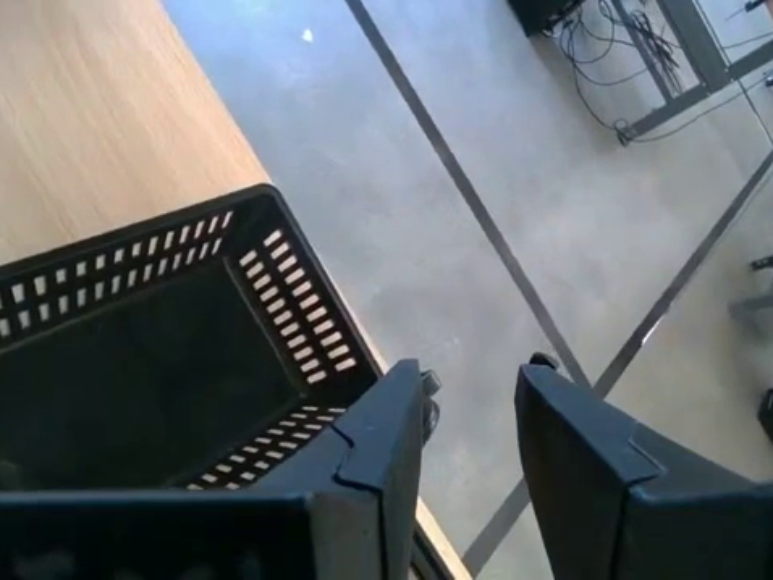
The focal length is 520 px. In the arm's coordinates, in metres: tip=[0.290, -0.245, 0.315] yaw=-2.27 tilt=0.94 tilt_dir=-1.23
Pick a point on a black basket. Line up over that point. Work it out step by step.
Black basket: at (107, 362)
Where the gripper would land: (230, 453)
Gap right in the image ≈ -0.057 m
Gap up in the image ≈ 0.034 m
Image right, in the arm's axes = (cos(yaw), sin(yaw)) = (cos(-2.27), sin(-2.27)) = (-0.644, -0.765)
Image up, in the arm's axes = (-sin(yaw), cos(yaw)) = (0.765, -0.644)
Move = gap right * image right + gap up * image up = -0.057 * (-0.644, -0.765) + 0.034 * (0.765, -0.644) = (0.063, 0.022) m
New position = tip + move = (0.290, -0.245) + (0.063, 0.022) = (0.353, -0.223) m
Length of the move = sqrt(0.063^2 + 0.022^2) = 0.067 m
Lined up before the move (within 0.02 m)? 0.067 >= 0.02, so no
